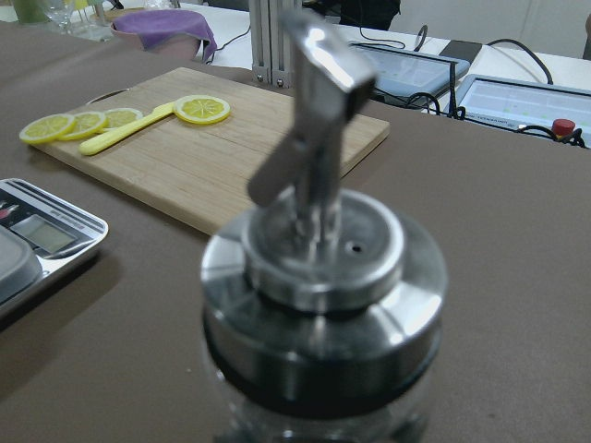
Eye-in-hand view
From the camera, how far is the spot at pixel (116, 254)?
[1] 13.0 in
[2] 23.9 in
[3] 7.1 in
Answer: 1
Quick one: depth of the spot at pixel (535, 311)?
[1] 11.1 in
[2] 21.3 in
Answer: 1
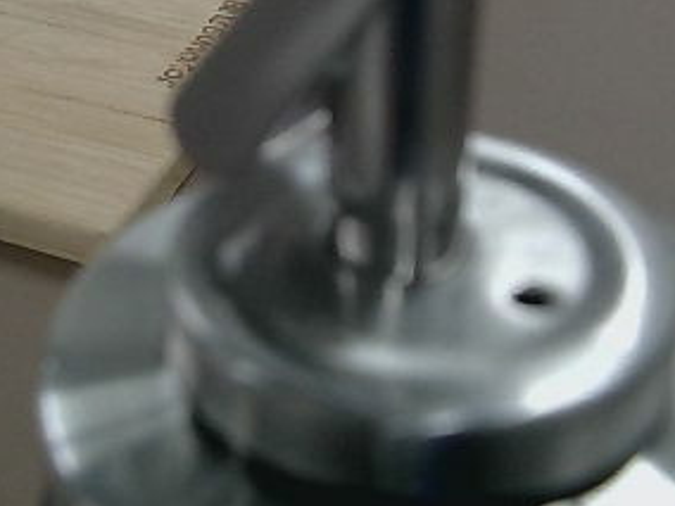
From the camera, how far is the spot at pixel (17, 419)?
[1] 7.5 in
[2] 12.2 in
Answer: 2
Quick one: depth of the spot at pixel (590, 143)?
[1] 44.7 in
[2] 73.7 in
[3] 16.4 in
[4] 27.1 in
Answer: 3
